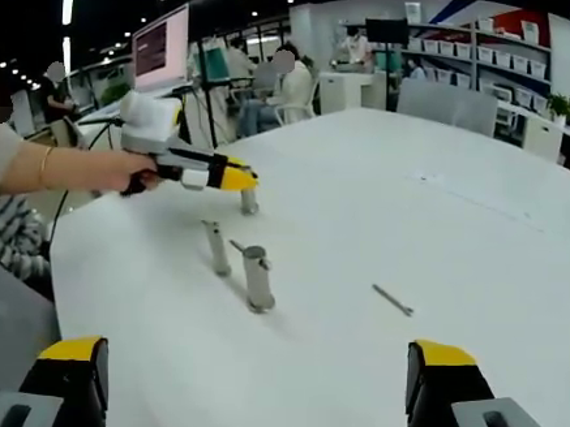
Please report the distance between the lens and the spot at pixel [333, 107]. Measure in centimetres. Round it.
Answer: 346 centimetres
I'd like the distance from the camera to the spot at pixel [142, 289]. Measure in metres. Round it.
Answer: 0.27 metres
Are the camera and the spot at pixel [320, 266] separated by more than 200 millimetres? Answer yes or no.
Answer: yes
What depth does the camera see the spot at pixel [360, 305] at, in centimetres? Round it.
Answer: 25 centimetres
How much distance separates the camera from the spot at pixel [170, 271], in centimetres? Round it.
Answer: 30 centimetres
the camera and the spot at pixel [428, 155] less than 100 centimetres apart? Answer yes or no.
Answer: yes
